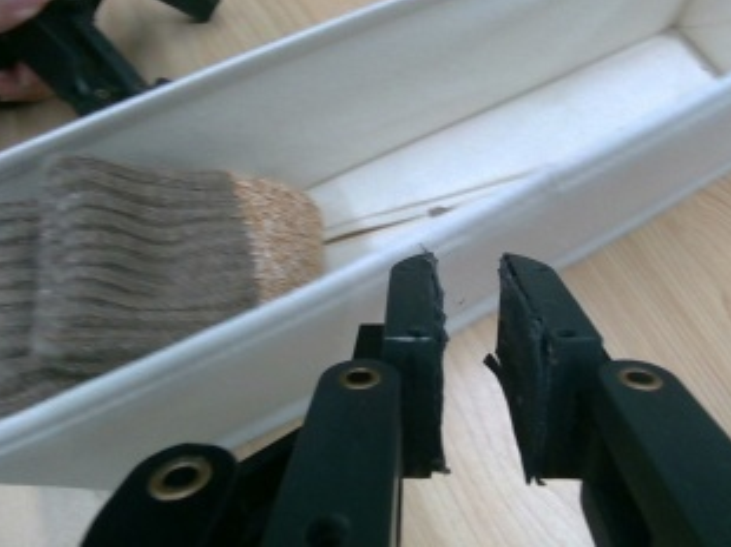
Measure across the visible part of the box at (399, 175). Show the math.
Physical span: about 14.4 cm
Opposite edges: (337, 20), (460, 326)
Span in the image = sqrt((460 - 337)^2 + (326 - 20)^2) = 330 px
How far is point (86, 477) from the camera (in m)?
0.177
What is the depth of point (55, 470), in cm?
15.9
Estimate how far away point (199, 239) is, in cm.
19.5
